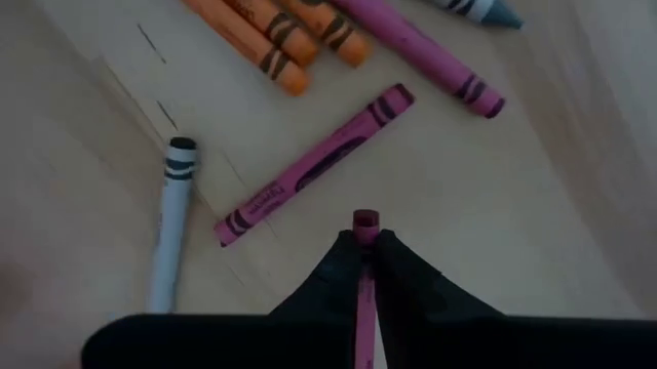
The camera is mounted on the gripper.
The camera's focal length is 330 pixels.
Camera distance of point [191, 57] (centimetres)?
10.4 cm

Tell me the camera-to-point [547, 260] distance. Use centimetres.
12.3 cm

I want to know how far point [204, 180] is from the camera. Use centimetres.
11.4 cm

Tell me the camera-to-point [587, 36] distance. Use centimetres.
10.3 cm

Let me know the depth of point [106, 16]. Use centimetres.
10.1 cm

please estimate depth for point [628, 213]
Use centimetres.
11.8 cm

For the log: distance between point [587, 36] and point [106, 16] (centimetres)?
14.9 cm

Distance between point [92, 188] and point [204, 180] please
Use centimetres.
4.0 cm

